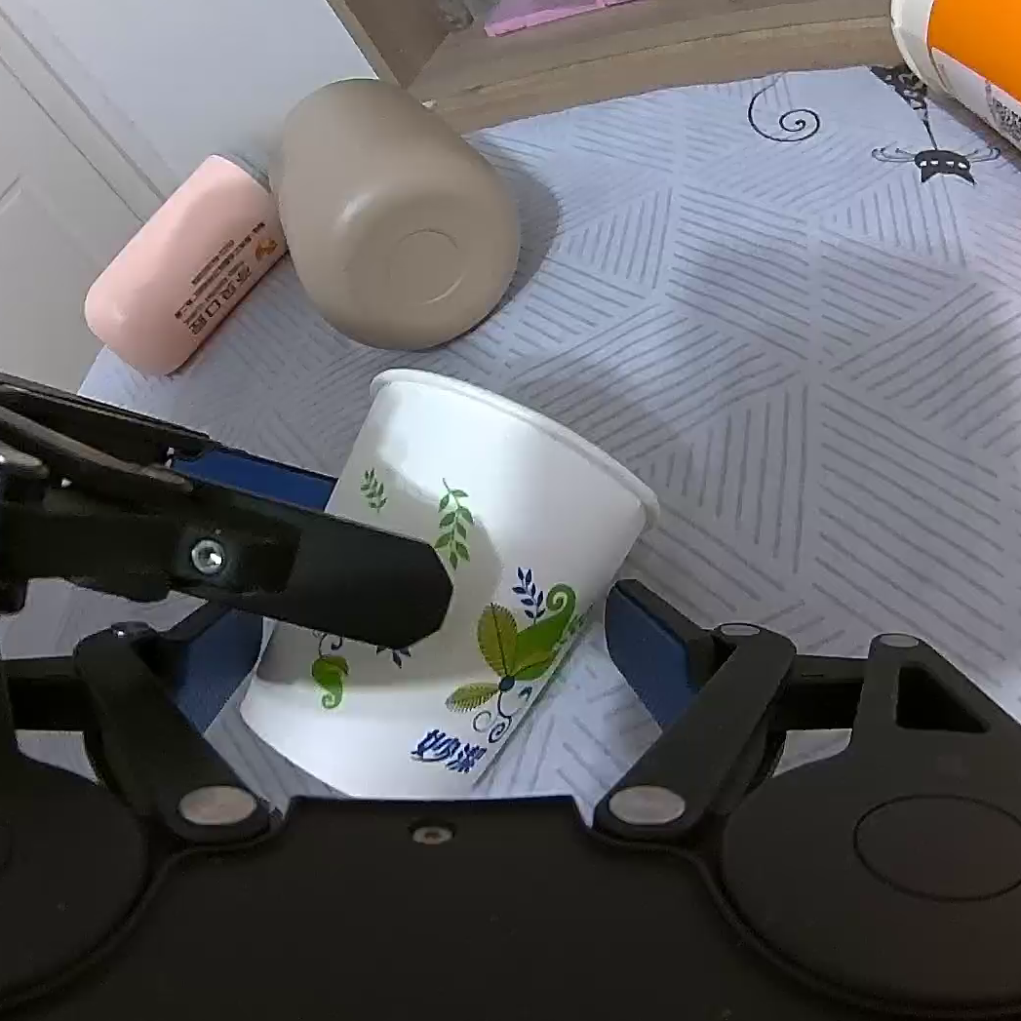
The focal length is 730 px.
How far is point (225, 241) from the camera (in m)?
0.317
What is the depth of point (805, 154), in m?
0.222
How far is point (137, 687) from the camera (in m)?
0.079
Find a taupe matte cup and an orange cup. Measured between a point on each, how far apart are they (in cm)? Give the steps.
Taupe matte cup: pixel (398, 220), depth ≈ 21.0 cm
Orange cup: pixel (962, 26), depth ≈ 14.9 cm
Offset across the image ≈ 18.1 cm
Depth offset = 21.0 − 14.9 = 6.1 cm
Distance = √(offset across the image² + depth offset²) = √(18.1² + 6.1²) = 19.1 cm
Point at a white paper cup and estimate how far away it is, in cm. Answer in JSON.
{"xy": [533, 520], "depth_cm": 12.7}
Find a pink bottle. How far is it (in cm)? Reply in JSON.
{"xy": [214, 238], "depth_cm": 31.4}
